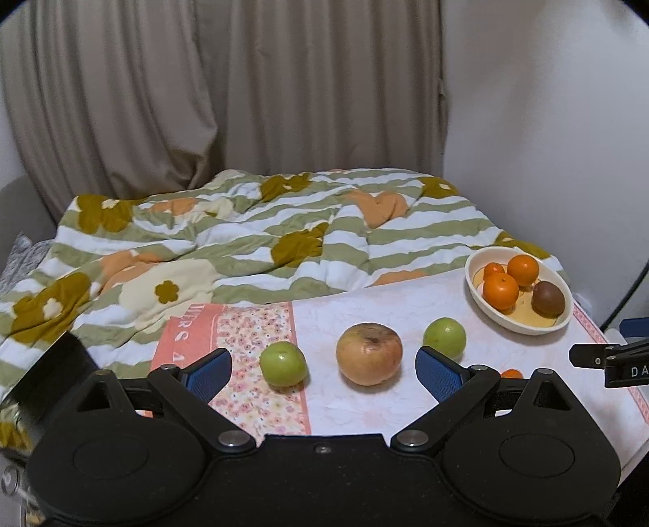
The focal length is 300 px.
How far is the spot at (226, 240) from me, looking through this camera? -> 899 mm.
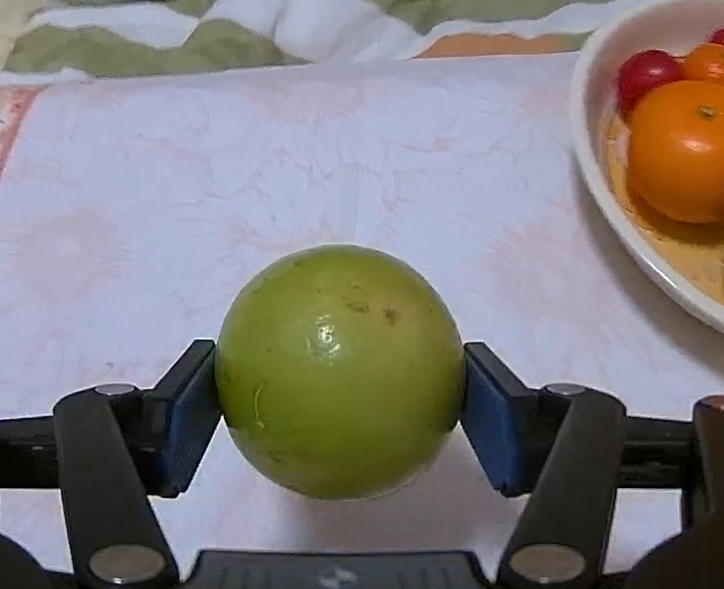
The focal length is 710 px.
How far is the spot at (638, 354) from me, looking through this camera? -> 249 mm.
